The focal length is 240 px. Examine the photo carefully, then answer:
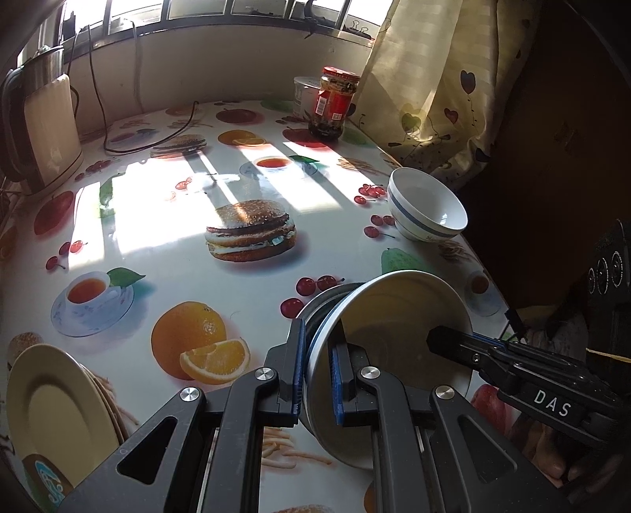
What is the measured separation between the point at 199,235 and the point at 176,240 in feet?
0.082

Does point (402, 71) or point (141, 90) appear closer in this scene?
point (141, 90)

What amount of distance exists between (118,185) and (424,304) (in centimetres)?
36.9

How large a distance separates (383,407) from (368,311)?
84 mm

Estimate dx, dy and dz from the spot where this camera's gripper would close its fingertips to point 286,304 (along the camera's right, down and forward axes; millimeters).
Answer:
(-23, -1, 74)

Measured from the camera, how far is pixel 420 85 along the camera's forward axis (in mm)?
398

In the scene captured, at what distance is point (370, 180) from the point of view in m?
0.352

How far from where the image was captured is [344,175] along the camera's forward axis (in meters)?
0.343

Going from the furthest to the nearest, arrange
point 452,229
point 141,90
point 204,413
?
point 141,90
point 452,229
point 204,413

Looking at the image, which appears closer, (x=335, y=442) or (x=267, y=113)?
(x=335, y=442)

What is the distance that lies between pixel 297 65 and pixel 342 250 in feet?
1.700

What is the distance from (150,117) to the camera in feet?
1.164

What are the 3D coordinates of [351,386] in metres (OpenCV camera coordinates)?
(0.013, 0.041, 0.073)

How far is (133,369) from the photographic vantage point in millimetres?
136

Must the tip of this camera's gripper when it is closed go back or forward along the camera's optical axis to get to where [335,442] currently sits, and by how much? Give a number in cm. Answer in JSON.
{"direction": "back", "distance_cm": 4.0}

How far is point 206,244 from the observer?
0.218 metres

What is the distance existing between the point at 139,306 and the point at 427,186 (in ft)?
1.176

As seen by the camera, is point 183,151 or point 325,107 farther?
point 325,107

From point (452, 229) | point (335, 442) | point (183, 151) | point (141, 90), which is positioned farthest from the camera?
point (141, 90)

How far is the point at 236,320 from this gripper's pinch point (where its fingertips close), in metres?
0.083

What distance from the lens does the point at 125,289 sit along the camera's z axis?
0.169m

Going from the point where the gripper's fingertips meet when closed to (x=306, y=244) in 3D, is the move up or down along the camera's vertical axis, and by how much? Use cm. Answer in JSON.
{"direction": "up", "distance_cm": 5.6}

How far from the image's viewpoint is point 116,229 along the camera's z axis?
0.651ft

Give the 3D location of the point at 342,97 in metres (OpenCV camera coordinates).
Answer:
(0.049, -0.282, 0.336)

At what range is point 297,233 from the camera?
252 millimetres

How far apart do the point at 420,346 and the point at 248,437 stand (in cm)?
13.0

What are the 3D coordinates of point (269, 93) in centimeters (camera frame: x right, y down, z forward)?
(-11.1, -42.4, 48.6)
